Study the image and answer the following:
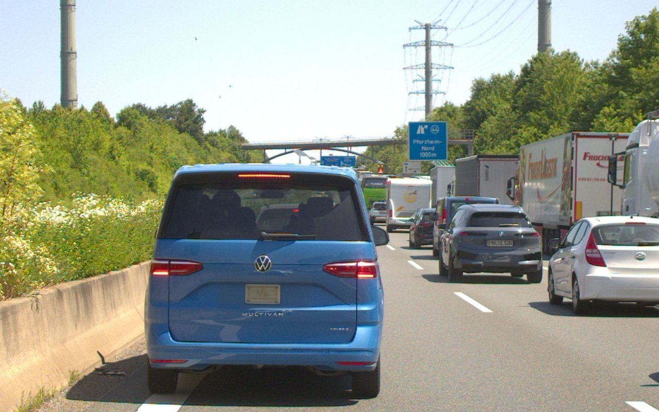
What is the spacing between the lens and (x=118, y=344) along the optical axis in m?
16.4

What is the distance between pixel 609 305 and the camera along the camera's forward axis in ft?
80.6

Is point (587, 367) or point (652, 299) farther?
point (652, 299)

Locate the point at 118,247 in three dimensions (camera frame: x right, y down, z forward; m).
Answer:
(-2.25, 0.44, 17.55)

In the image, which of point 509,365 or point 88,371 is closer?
point 88,371

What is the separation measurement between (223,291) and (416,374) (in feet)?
11.1

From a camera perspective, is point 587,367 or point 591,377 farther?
point 587,367

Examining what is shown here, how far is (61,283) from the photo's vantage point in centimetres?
1428

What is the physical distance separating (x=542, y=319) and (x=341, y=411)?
11.5 m

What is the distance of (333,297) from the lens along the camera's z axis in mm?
12592

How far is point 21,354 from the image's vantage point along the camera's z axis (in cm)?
1211

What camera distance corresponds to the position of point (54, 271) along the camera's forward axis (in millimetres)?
13527

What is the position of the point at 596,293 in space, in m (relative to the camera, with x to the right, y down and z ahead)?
(3.91, 1.27, 24.19)

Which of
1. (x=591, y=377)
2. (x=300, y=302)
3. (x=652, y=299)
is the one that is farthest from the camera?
(x=652, y=299)

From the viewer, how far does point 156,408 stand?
12462 millimetres

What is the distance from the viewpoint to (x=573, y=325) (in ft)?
74.0

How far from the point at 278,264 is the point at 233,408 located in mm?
1166

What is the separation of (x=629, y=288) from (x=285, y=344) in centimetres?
1239

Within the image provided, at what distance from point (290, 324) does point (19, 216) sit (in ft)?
8.74

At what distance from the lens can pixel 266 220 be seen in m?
13.0

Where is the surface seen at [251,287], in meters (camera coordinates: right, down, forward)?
(-0.59, 0.61, 12.44)

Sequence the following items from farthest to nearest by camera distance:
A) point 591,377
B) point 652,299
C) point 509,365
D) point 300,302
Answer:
point 652,299, point 509,365, point 591,377, point 300,302

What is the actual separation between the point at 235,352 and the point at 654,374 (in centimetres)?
504
